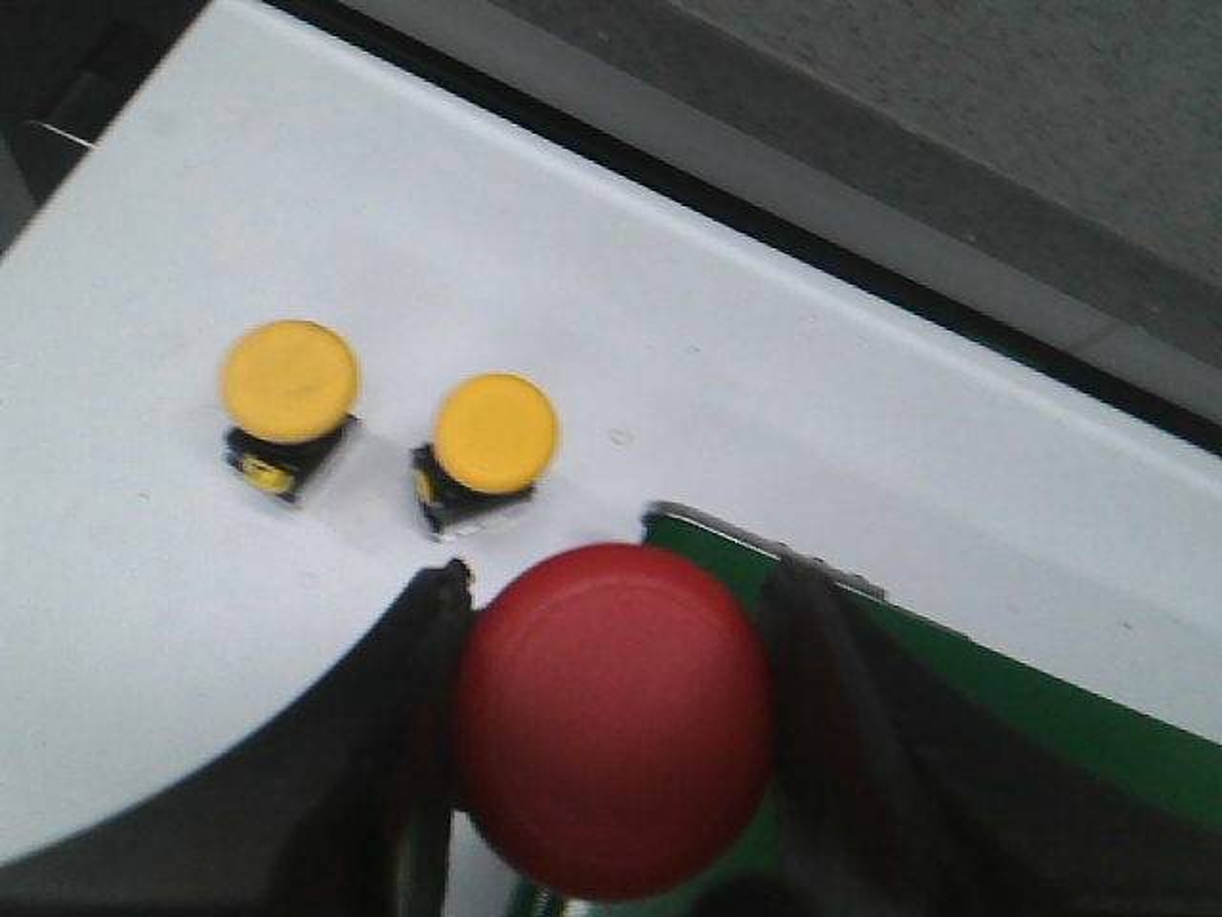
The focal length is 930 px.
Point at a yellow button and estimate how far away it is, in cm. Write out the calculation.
Location: (291, 377)
Opposite edges: (290, 321), (290, 442)
Span in the image = 442 - 321 = 121 px
Actual span ≈ 3.6 cm
Distance from the camera = focal length * actual span / span in the image = 930 * 3.6 / 121 = 27.7 cm
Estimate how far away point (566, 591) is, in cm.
10.9
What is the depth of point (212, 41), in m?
0.388
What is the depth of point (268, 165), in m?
0.375
